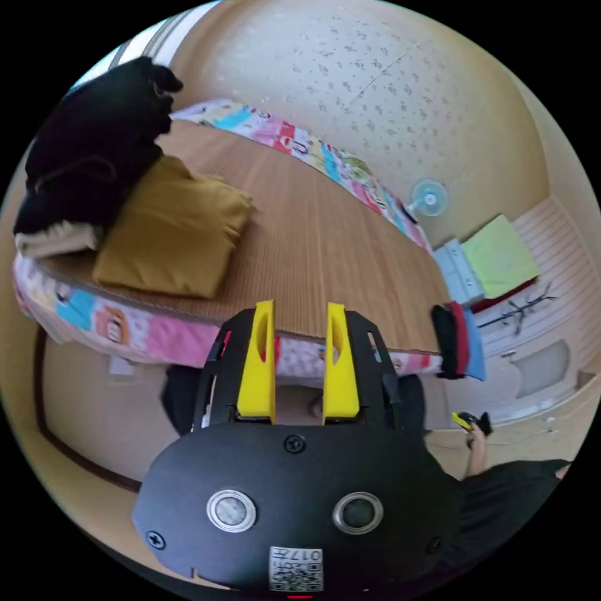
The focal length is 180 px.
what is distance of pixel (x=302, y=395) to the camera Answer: 34.5 in.
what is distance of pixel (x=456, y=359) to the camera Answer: 23.1 in.
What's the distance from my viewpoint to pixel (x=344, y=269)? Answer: 18.3 in.
